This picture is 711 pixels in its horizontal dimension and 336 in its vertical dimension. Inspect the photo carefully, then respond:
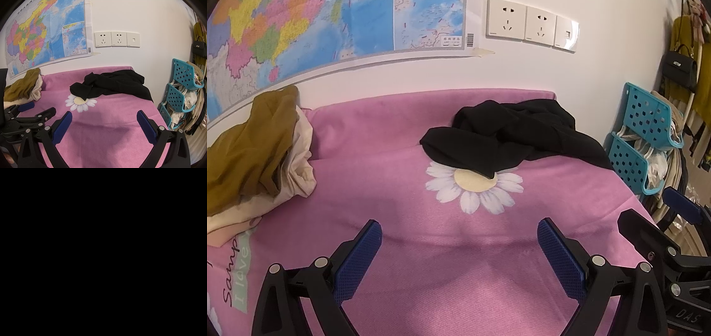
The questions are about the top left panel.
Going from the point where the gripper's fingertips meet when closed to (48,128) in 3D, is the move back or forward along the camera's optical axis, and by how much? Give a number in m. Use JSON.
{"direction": "back", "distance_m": 0.072}

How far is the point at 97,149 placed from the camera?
0.153 meters

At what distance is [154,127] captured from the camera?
0.214 ft

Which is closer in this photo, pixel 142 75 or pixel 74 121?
pixel 74 121

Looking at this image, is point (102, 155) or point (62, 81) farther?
point (62, 81)

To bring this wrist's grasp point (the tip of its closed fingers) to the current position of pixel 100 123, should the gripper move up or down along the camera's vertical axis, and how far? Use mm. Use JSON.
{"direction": "down", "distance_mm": 66}

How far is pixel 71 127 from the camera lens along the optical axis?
20.9cm

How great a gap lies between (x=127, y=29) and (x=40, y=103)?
0.631 metres

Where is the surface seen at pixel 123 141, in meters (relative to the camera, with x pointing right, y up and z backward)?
(0.049, -0.135, -0.167)

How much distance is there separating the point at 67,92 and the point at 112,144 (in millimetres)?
309

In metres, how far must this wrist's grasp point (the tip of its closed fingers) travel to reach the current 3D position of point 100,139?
0.108

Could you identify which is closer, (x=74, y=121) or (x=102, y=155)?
(x=102, y=155)

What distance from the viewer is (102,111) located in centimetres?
25.6

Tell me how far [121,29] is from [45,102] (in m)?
0.565

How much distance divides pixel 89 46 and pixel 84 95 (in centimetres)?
27.1

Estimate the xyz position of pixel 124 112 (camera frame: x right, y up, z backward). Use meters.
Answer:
(0.069, -0.077, -0.248)

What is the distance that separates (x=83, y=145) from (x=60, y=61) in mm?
445

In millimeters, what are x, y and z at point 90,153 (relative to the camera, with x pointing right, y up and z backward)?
(-33, -158, -144)

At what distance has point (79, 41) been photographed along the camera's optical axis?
1.211 ft

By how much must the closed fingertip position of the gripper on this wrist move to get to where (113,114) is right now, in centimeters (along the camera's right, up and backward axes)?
(3.0, -4.6, -11.5)

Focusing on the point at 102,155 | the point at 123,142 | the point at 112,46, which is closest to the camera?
the point at 102,155

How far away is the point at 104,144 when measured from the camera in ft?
0.546

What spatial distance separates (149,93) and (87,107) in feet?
0.827

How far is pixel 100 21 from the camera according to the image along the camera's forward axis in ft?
1.068

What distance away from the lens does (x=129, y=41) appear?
0.398 meters

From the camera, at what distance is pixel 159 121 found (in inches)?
7.66

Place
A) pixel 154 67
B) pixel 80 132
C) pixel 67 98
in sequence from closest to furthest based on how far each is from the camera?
pixel 80 132
pixel 67 98
pixel 154 67
